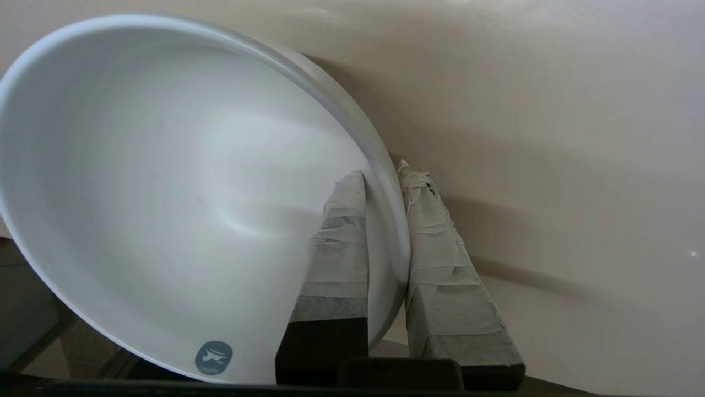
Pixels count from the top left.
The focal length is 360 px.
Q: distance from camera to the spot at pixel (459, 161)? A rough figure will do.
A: 0.16 m.
